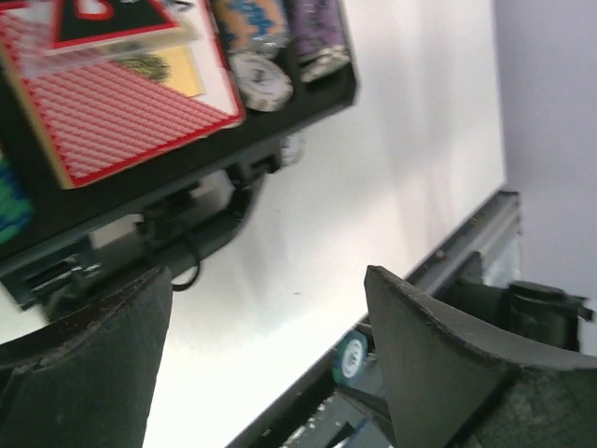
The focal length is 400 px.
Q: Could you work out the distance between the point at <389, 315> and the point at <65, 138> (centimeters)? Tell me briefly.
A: Approximately 12.9 cm.
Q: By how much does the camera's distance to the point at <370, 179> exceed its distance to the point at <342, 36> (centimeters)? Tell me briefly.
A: Just about 14.9 cm.
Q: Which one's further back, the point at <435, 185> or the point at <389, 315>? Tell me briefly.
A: The point at <435, 185> is further away.
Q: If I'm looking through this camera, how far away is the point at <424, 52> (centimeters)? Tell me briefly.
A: Looks like 46.9 cm.
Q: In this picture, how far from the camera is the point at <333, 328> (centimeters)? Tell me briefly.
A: Roughly 36.6 cm from the viewpoint.
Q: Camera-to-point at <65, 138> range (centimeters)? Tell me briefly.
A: 14.2 cm, roughly.
